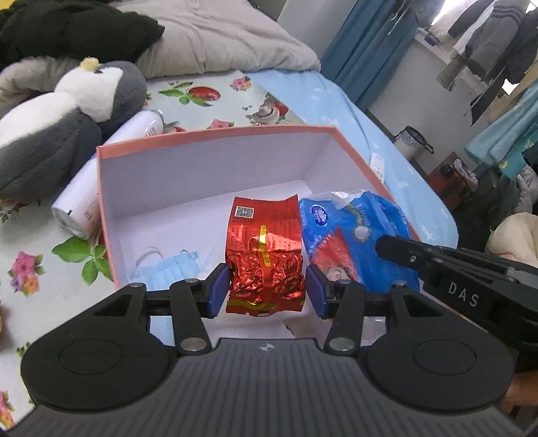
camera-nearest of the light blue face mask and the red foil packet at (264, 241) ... red foil packet
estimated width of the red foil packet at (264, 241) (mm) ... 48
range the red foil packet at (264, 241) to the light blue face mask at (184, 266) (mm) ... 146
